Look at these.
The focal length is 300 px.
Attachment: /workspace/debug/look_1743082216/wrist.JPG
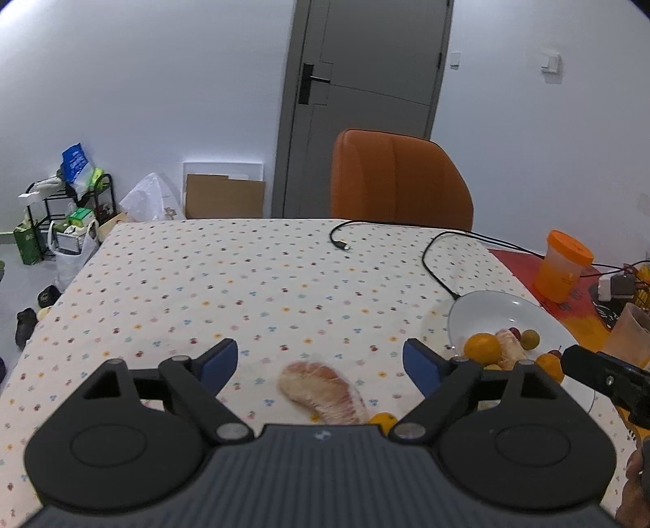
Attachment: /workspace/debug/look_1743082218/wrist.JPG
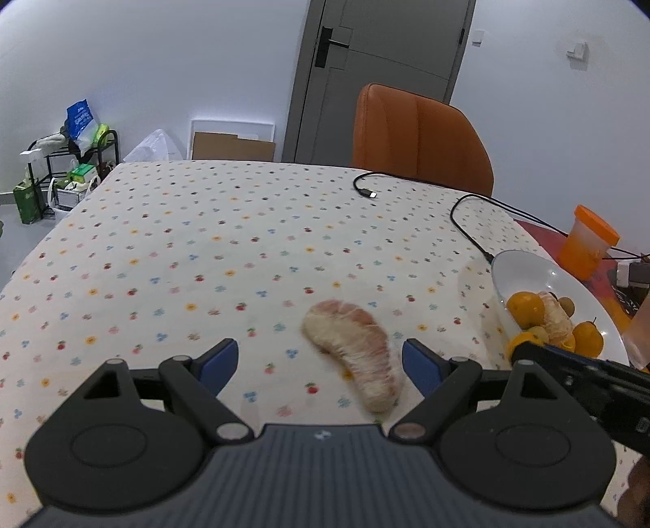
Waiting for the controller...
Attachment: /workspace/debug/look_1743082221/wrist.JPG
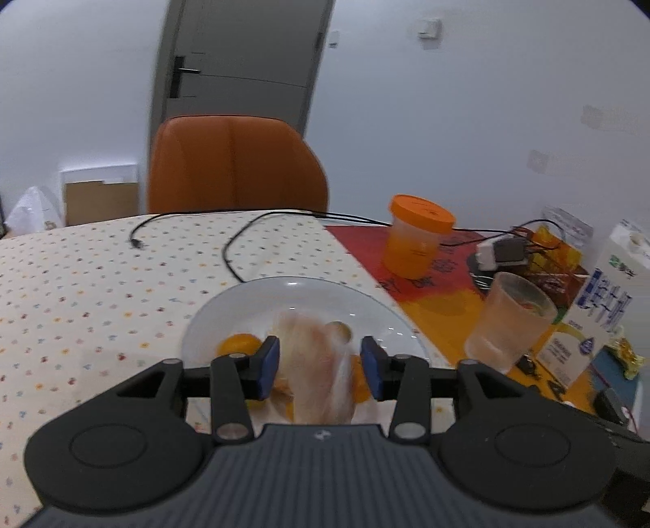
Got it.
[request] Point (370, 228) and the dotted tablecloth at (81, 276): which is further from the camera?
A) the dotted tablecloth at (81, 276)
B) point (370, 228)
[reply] B
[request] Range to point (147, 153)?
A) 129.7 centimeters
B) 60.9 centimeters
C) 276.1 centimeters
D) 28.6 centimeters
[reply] A
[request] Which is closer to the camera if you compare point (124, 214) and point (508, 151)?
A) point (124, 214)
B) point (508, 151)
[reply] B
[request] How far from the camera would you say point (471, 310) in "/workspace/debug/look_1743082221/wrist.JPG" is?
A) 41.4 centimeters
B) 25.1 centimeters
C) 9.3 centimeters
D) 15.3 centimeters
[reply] A
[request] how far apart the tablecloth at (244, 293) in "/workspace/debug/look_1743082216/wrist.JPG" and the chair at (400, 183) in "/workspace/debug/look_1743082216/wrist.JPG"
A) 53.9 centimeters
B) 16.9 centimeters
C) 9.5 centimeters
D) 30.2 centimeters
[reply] A
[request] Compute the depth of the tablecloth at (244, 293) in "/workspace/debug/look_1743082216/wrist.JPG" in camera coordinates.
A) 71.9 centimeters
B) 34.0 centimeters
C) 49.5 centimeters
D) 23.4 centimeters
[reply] B
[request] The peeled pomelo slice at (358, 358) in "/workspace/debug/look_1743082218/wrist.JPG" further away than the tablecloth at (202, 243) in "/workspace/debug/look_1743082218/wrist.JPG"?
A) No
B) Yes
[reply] A
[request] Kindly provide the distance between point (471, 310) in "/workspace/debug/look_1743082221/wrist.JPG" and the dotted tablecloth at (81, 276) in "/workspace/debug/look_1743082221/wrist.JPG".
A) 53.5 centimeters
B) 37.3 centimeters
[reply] A
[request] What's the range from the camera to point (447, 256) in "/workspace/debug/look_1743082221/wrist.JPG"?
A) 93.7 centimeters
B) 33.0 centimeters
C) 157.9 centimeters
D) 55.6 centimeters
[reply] D
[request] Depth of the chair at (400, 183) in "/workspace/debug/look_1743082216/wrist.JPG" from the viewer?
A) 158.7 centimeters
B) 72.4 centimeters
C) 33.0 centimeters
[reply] B
